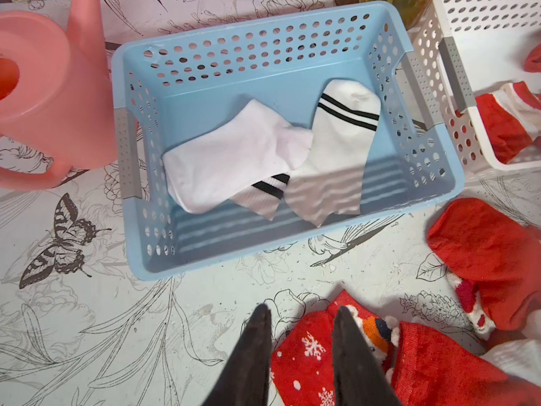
Suppose the arm on whichever side of the frame is closer handles the white basket at pixel <485, 24>. Is that the left-side arm?
=> no
Which direction, right or left from the camera's perspective, does the pink watering can at pixel <22, 76> travel if someone pushes it directly away from the white black-striped sock at pixel <324, 187>?
=> left
If a text caption were centered exactly between the white black-striped sock at pixel <324, 187> and the pink watering can at pixel <22, 76>, on which side of the caption would the white black-striped sock at pixel <324, 187> be: left or right?
=> right
Viewed upside down, would the white black-striped sock at pixel <324, 187> look lower in the photo than the pink watering can at pixel <22, 76>?
=> no
If a photographer sorted just the pink watering can at pixel <22, 76> and the white black-striped sock at pixel <324, 187> into near and far layers, would the pink watering can at pixel <22, 76> go in the foreground or the background?
=> the foreground
